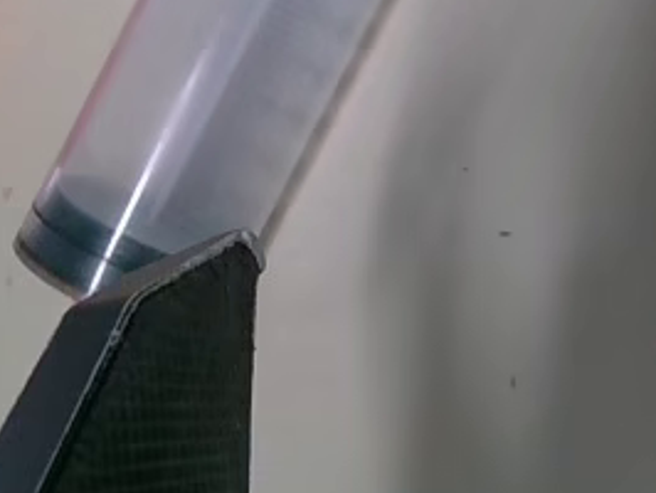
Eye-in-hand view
Pixel (x=129, y=390): less than 4.2 cm from camera? (yes/no) no
Estimate the true distance between pixel (x=220, y=33) and pixel (x=176, y=329). Use centimeters. 8.1 cm
How far from the camera would you say pixel (x=220, y=33) is in centimeters? 15.5 cm
distance camera pixel (x=420, y=52)
Use centimeters. 15.1 cm
